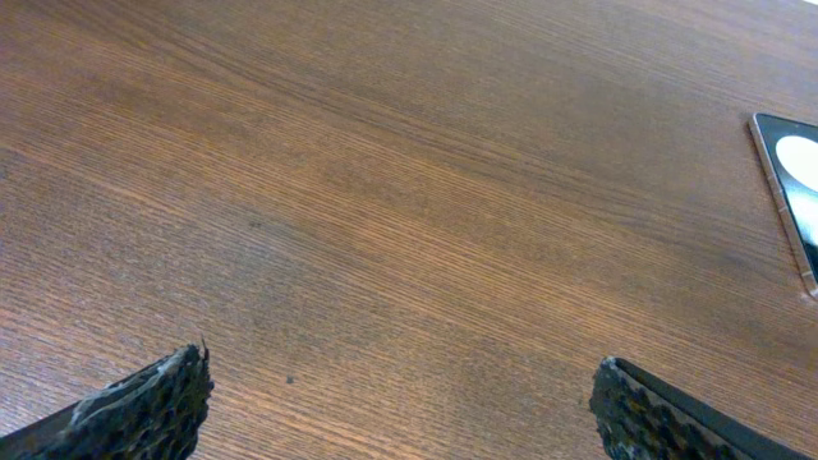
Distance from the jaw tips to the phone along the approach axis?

26.0 cm.

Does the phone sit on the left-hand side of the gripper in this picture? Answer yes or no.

No.

